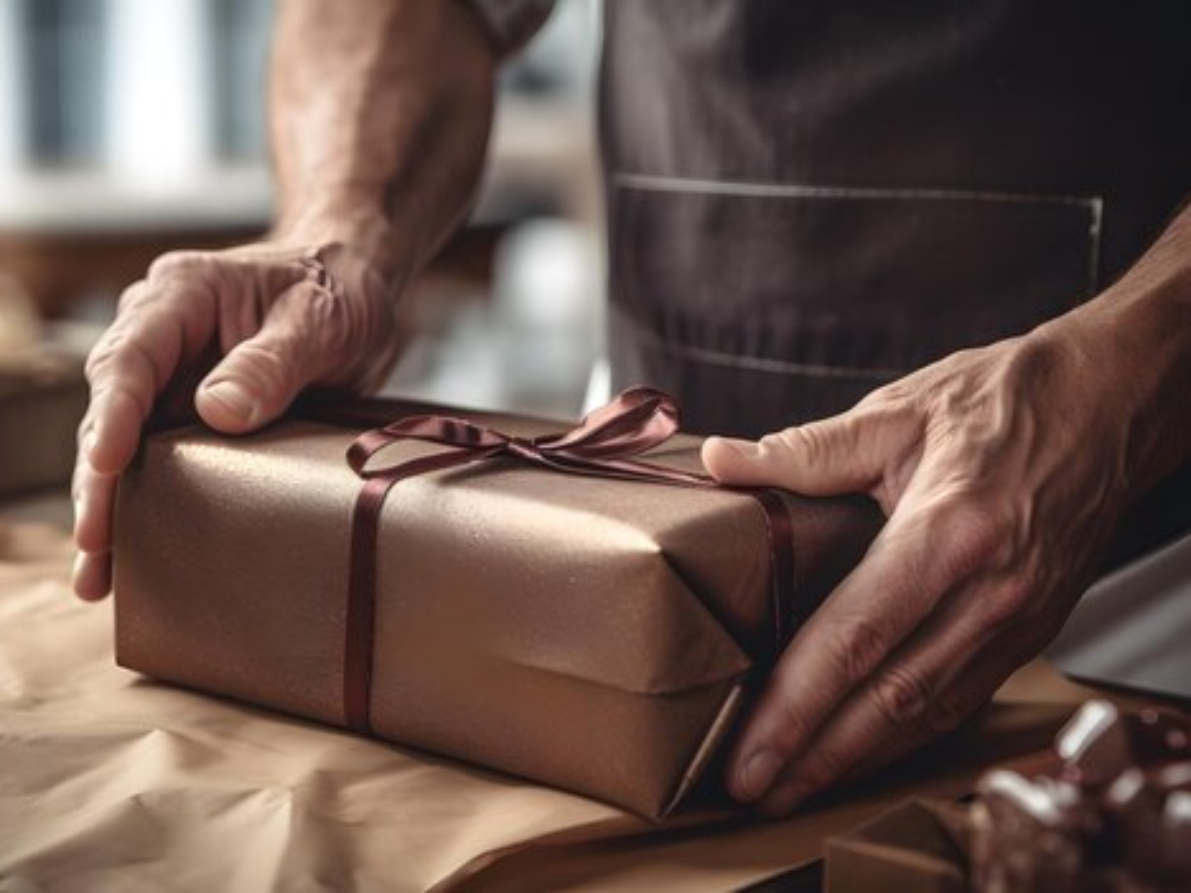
depth reading for the gift box at pixel (474, 581) - 0.833 m
